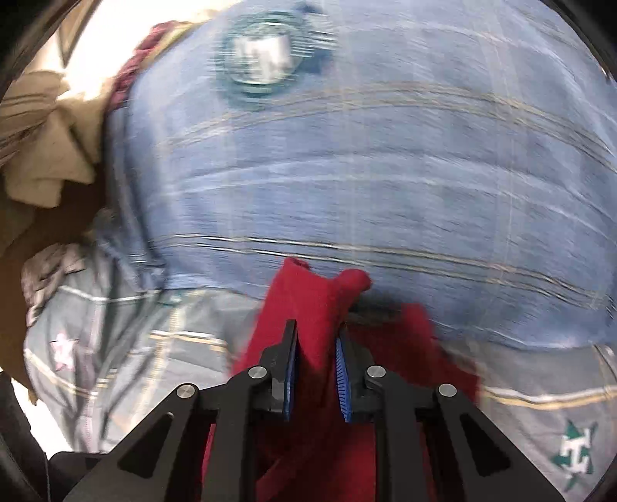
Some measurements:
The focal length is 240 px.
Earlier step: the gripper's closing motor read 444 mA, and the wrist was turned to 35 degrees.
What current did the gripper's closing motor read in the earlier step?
The gripper's closing motor read 444 mA.
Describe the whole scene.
Two dark gripper fingers reach in from the bottom of the view, with a bunched-up red cloth between them. Behind it is a large blue, denim-like fabric with visible seams, a round decoration near the top and star shapes lower down. Some beige fabric is visible at the left edge.
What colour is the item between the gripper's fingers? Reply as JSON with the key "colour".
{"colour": "red"}
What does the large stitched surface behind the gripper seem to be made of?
Denim-like fabric
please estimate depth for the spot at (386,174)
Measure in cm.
18.6
